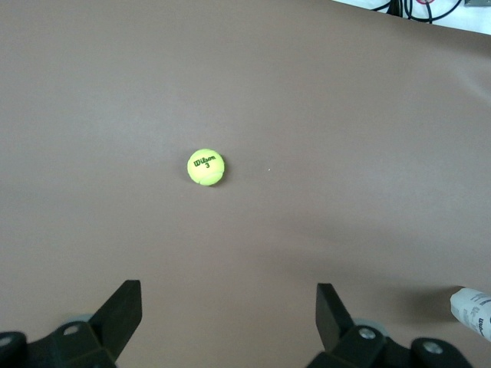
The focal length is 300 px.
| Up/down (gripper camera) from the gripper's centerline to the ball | Up |
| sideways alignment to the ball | Left by 0.07 m |
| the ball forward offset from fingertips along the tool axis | 0.38 m |
